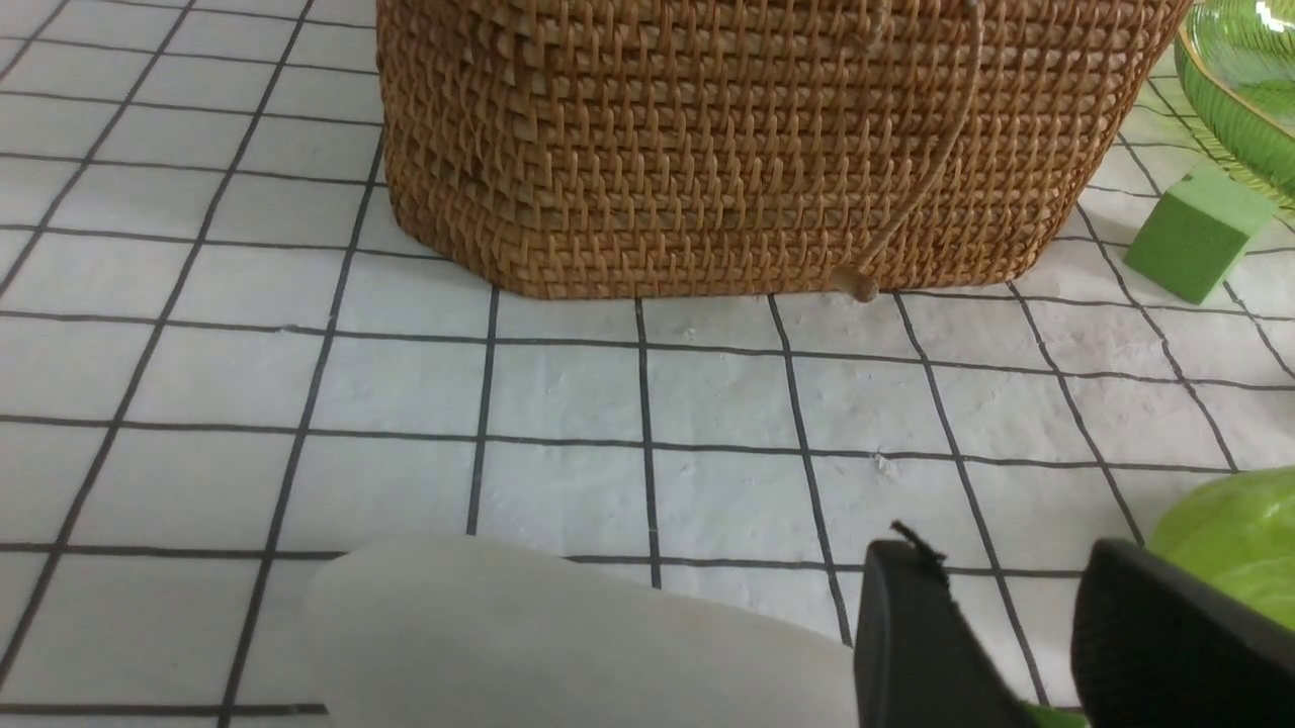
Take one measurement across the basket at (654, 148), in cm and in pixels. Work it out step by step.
Physical span ≈ 23.6 cm
Edge pixels: (385, 149), (1105, 149)
Span in pixels = 1105 - 385 = 720 px
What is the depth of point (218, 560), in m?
0.22
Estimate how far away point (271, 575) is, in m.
0.22
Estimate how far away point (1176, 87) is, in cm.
48.4
